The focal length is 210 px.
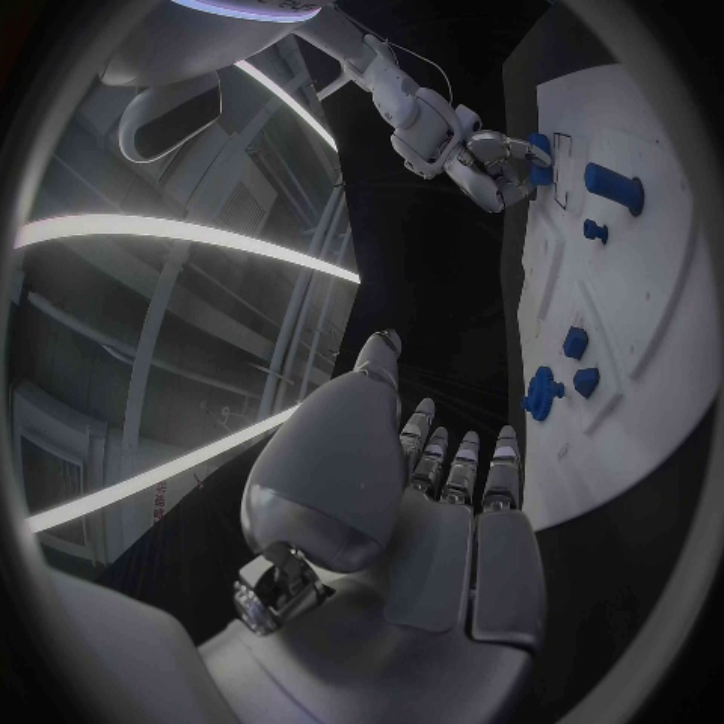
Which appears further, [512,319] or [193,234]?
[193,234]

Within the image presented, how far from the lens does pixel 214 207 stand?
5.678 ft

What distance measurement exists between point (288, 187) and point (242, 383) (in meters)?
2.287

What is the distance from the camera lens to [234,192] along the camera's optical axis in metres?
1.871

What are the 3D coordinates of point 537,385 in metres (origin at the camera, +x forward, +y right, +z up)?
(0.209, 0.229, -0.023)

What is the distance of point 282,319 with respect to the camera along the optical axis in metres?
2.571

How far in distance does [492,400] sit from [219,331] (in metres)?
2.580

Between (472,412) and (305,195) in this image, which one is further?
(305,195)

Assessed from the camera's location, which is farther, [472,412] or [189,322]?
[189,322]

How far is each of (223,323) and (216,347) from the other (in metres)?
0.257

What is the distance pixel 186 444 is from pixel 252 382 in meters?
1.105

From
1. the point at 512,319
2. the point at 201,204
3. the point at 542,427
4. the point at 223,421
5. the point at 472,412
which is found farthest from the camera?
the point at 223,421

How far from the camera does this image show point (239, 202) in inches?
76.86

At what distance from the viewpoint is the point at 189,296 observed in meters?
1.638

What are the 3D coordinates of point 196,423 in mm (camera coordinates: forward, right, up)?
(1982, -2082, -594)

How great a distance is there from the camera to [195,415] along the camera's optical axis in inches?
77.26

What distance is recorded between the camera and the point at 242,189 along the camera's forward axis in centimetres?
193.4

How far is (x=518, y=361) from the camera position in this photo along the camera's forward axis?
36.8 cm

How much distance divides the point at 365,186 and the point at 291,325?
5.134ft

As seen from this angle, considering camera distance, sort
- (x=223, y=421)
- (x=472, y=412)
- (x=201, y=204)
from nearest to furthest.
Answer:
(x=472, y=412) → (x=201, y=204) → (x=223, y=421)

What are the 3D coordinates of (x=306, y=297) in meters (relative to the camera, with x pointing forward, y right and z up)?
(2.419, -0.714, 0.654)

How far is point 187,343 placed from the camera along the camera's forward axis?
5.760ft

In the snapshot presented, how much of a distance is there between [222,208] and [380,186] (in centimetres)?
193.0
